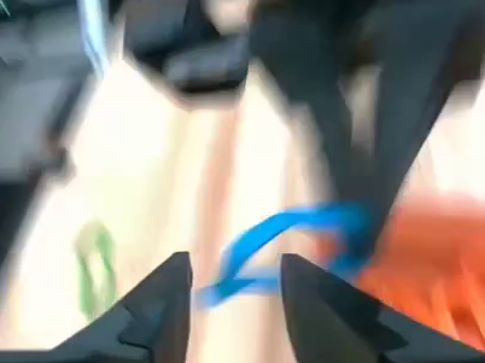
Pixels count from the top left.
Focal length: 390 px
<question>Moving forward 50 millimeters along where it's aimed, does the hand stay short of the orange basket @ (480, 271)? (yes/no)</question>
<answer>yes</answer>
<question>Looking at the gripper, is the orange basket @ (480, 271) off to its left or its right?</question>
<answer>right</answer>
